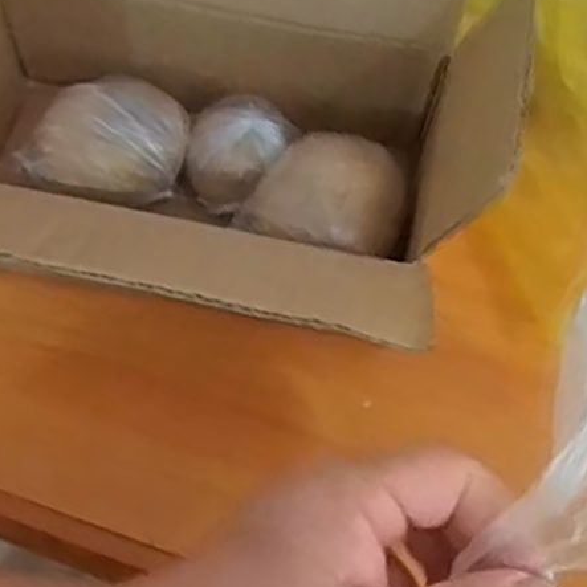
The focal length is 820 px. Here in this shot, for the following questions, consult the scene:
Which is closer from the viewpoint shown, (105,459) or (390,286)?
(390,286)

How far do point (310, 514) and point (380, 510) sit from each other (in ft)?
0.06

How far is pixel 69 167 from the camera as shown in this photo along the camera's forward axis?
343 millimetres

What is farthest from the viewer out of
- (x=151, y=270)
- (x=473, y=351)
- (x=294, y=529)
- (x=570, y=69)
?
(x=473, y=351)

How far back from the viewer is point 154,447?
0.34 m

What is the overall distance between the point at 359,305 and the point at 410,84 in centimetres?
14.8

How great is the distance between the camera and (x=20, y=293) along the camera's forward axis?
369 mm

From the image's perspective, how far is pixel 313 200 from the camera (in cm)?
33.7

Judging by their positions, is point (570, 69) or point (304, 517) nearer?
point (304, 517)

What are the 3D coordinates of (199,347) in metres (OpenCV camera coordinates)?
(-0.040, 0.023, 0.349)

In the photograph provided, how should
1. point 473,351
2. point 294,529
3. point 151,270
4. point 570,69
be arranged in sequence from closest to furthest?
point 294,529
point 151,270
point 570,69
point 473,351

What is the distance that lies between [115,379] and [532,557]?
204 millimetres

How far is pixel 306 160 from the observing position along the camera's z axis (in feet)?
1.14

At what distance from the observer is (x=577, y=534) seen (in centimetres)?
19.7

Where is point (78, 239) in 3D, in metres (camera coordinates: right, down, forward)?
(-0.073, -0.018, 0.277)

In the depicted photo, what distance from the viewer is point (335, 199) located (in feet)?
1.09

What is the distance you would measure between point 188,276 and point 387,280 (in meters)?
0.07

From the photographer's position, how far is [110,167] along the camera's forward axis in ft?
1.16

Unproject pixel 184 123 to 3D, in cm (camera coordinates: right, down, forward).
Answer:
(-5.0, -7.8, 37.8)

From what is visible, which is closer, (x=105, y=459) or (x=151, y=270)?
(x=151, y=270)

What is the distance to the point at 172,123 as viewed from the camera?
1.220 ft

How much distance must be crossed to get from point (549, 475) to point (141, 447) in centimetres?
18.9

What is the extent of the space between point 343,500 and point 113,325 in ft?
0.63
